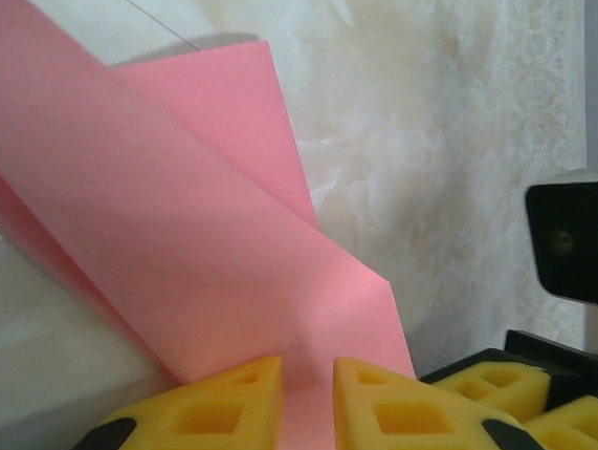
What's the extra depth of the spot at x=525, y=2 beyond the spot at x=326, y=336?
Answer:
0.169 metres
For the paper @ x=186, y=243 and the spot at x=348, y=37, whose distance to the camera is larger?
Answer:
the spot at x=348, y=37
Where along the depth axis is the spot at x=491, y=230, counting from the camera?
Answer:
0.224 metres
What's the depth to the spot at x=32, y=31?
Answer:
0.061 metres
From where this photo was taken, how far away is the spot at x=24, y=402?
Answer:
0.063 metres
